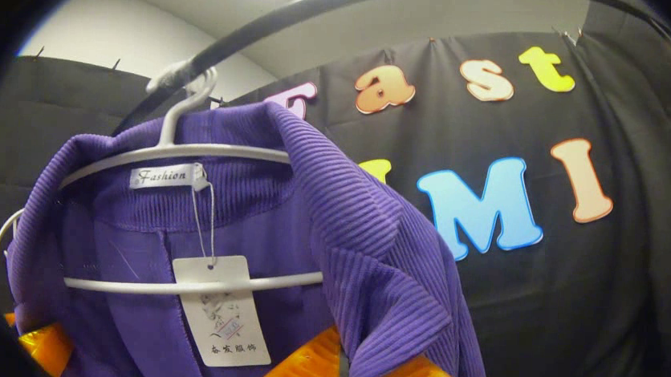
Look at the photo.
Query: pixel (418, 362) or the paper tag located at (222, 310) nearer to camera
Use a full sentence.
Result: In the depth comparison of pixel (418, 362) and the paper tag located at (222, 310), the closer one is pixel (418, 362).
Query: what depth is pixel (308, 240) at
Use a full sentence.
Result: Relative to the camera, pixel (308, 240) sits at a depth of 159 mm.
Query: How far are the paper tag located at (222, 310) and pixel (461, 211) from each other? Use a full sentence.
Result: The real-world distance between the paper tag located at (222, 310) and pixel (461, 211) is approximately 665 mm.
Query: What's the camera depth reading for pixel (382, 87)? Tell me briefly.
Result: Pixel (382, 87) has a depth from the camera of 908 mm.
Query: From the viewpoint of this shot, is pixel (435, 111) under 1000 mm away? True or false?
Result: True
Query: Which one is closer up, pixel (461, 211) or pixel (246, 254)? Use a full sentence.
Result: Comparing how far pixel (461, 211) and pixel (246, 254) are from the camera, the nearer is pixel (246, 254).
